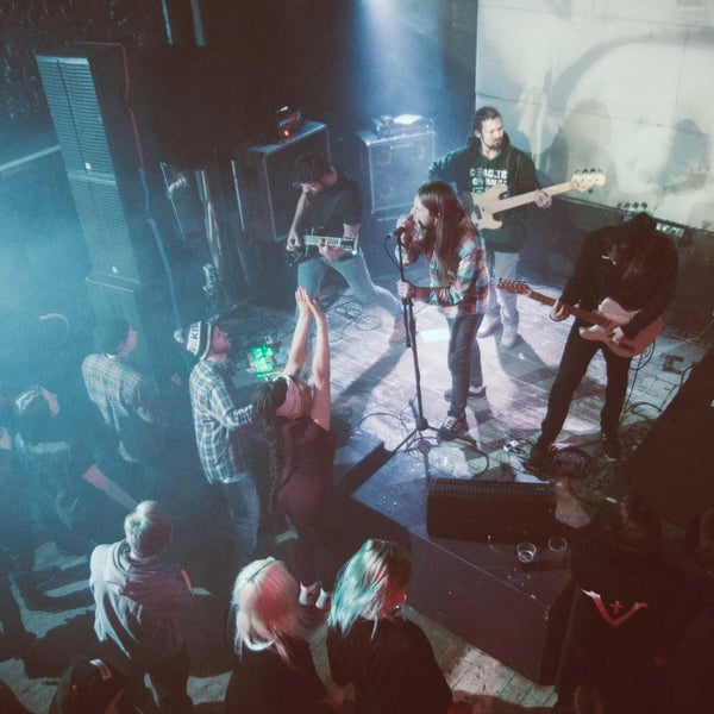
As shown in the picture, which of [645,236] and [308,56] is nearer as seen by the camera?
[645,236]

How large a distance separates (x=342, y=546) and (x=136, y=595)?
3.86 ft

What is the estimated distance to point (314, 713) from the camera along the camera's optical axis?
89.8 inches

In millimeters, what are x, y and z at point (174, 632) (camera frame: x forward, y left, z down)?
(2990, 813, 1226)

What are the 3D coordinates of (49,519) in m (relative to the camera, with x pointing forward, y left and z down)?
(3.82, 1.75, 0.92)

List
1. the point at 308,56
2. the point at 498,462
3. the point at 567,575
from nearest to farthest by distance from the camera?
the point at 567,575, the point at 498,462, the point at 308,56

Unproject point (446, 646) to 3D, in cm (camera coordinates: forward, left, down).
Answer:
(347, -46, 150)

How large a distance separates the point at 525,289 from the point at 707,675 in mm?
2286

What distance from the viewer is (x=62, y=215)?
5.16 metres

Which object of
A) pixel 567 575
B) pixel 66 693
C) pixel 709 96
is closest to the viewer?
pixel 66 693

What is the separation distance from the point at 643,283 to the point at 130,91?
3.48m

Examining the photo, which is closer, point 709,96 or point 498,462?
point 498,462

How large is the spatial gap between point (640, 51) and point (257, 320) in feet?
12.6

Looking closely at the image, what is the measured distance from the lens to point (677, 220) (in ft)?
17.9

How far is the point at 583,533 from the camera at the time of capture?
316cm

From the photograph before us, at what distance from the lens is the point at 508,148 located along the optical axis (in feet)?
16.2

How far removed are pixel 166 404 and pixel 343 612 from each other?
214cm

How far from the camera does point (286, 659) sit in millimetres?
2295

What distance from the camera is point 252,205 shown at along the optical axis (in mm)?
5930

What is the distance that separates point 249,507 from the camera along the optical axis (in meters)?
3.74

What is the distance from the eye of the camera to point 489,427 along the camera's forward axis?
4.46 m

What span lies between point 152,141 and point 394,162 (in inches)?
90.9

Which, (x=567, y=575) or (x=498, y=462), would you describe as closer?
(x=567, y=575)
